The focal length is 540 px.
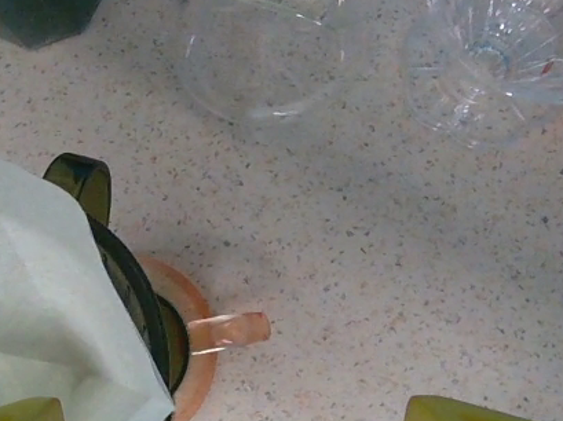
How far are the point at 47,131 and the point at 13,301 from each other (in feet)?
0.739

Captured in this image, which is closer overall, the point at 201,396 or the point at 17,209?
the point at 17,209

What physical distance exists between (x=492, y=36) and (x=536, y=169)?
83 millimetres

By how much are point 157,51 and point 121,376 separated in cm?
25.7

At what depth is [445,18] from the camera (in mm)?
256

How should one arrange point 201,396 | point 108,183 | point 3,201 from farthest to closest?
point 201,396, point 108,183, point 3,201

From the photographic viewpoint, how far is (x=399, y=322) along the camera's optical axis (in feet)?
1.008

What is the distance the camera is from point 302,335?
0.304m

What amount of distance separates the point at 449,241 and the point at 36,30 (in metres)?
0.277

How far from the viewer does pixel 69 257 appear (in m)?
0.126

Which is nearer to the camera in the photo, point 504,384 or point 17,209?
point 17,209

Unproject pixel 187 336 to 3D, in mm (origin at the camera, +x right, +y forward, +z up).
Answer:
(-39, 220, -52)

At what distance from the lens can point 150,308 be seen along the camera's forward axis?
5.67 inches

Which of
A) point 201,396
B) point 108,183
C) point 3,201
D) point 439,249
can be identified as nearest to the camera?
point 3,201

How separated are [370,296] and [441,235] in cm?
5.4

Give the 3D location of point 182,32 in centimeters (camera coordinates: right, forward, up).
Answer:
(-6.3, 34.1, 11.3)

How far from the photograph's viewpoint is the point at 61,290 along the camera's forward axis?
0.128m

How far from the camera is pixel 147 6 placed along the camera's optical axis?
0.344m

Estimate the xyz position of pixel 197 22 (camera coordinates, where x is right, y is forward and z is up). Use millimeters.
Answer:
(-54, 342, 120)

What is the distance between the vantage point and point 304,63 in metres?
0.338

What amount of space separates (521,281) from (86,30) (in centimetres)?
30.4

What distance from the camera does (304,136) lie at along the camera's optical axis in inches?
12.93

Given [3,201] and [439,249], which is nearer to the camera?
[3,201]
